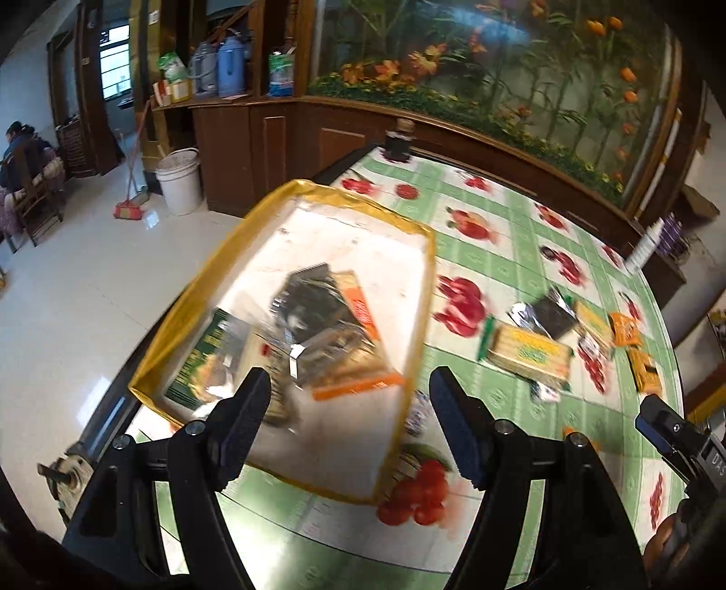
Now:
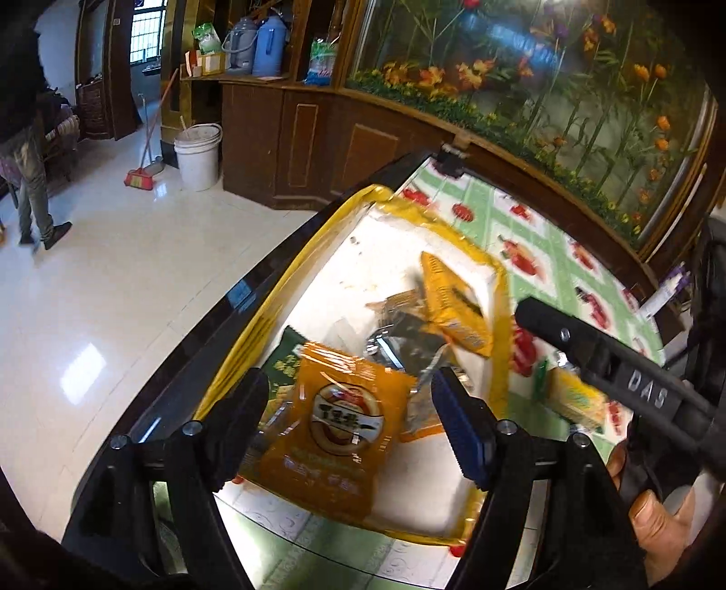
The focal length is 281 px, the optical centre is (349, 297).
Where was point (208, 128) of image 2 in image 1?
[186, 152]
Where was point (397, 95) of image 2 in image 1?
[358, 93]
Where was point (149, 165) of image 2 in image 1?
[135, 196]
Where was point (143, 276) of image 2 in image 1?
[140, 301]
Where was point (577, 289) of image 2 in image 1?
[543, 249]
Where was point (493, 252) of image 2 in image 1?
[436, 222]
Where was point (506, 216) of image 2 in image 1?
[459, 189]
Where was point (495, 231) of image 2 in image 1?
[442, 204]
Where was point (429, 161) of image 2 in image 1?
[377, 150]
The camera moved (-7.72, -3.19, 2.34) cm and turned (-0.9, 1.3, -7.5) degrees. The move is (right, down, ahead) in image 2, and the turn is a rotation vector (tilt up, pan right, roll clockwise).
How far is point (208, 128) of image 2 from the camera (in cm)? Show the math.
Same point in image 1: (186, 152)
Lens distortion: too large to triangulate
Estimated depth ≈ 136.7 cm
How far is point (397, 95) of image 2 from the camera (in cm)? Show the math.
Same point in image 1: (358, 93)
Lens distortion: too large to triangulate
Estimated depth ≈ 100.8 cm
